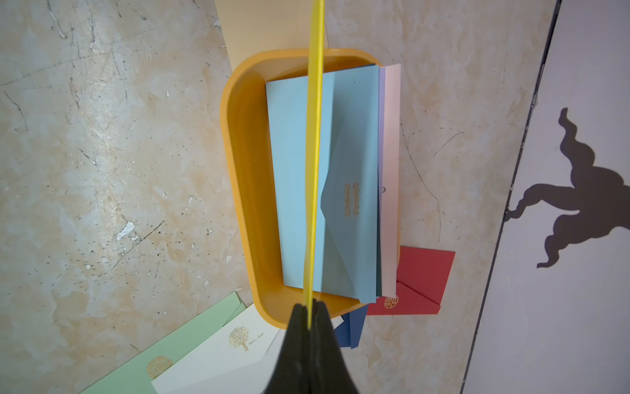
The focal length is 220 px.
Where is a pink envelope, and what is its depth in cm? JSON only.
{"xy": [390, 137], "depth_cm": 20.7}
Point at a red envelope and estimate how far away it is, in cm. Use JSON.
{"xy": [423, 273], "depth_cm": 36.6}
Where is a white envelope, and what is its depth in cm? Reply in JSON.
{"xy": [222, 354], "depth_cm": 28.4}
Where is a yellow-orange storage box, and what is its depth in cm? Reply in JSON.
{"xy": [238, 163], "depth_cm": 18.8}
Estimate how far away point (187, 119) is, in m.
0.223
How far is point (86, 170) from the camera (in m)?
0.206
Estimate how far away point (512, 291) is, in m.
0.427
